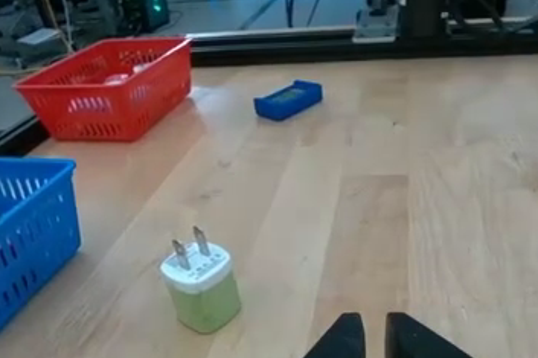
Question: width of the white-green plug at column 200, row 284? Round it.
Answer: 3 centimeters.

Question: Give me the longest visible dimension of the white-green plug at column 200, row 284. Round it.
Answer: 5 centimeters.

